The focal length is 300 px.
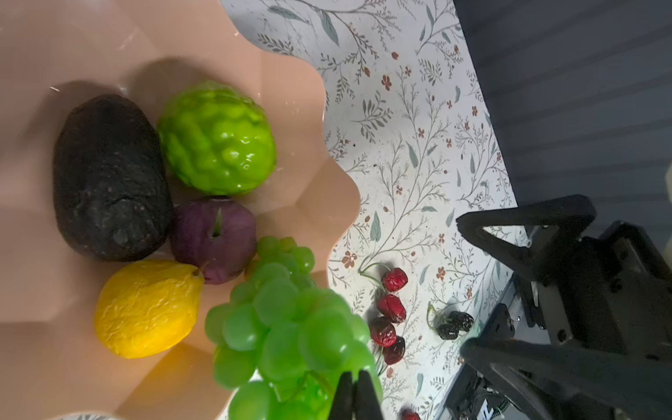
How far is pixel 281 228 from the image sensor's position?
255 millimetres

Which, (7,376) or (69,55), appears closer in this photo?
(7,376)

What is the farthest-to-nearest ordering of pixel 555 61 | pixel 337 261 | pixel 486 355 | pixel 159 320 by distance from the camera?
pixel 555 61 → pixel 337 261 → pixel 159 320 → pixel 486 355

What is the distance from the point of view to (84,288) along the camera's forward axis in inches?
7.37

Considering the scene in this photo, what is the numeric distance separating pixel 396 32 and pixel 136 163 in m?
0.337

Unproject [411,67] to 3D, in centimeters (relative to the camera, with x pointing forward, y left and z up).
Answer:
(39.4, -10.1, 17.5)

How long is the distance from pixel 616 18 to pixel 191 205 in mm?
560

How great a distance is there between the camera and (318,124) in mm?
245

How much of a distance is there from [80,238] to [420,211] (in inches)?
13.28

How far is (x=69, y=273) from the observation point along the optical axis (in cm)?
18.4

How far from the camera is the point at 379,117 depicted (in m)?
0.358

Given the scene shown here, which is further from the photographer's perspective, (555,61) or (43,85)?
(555,61)

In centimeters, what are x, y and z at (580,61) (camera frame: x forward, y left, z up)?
(43.3, -37.0, 20.9)

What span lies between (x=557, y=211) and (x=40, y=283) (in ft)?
0.991

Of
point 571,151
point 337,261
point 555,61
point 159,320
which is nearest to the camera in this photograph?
point 159,320

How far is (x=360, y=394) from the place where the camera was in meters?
0.080

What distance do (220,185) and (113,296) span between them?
7.8 centimetres

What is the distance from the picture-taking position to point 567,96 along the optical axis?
1.525 feet

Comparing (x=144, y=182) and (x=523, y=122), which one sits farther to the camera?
(x=523, y=122)

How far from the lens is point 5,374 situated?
14.6cm

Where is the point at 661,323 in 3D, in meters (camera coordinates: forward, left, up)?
(0.123, -0.145, -0.047)

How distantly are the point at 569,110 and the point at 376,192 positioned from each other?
383 millimetres

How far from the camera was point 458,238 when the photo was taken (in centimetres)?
43.6
